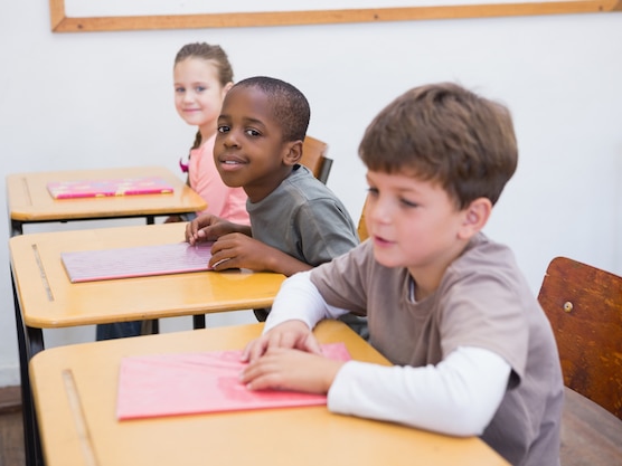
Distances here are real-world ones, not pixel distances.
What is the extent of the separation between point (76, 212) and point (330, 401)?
4.60 ft

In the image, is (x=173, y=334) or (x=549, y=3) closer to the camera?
(x=173, y=334)

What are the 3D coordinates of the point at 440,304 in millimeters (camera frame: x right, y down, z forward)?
(163, 91, 1152)

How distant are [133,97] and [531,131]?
1.61 m

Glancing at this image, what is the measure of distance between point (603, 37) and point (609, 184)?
61 centimetres

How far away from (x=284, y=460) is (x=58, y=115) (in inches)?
93.2

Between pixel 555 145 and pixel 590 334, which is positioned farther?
pixel 555 145

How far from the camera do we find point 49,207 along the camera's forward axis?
7.76ft

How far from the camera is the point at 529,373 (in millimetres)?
1188

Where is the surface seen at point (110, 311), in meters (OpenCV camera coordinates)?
(-0.33, 0.13, 1.50)

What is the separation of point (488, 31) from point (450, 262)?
2.54m

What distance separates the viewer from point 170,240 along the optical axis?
6.56 feet

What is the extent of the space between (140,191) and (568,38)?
6.64 feet

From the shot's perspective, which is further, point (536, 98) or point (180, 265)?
point (536, 98)

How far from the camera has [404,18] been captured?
3397 millimetres

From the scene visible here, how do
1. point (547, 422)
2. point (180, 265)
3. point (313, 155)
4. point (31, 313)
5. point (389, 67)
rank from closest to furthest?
point (547, 422)
point (31, 313)
point (180, 265)
point (313, 155)
point (389, 67)

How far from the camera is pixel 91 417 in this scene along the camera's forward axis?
106 cm

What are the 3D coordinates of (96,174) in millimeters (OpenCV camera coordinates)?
(-674, -183, 2854)

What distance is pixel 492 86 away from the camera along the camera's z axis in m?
3.59

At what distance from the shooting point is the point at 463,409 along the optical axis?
99 cm

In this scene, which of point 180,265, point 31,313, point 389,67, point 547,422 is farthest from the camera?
point 389,67

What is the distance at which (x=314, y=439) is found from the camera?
100 cm

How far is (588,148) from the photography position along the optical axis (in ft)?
12.5
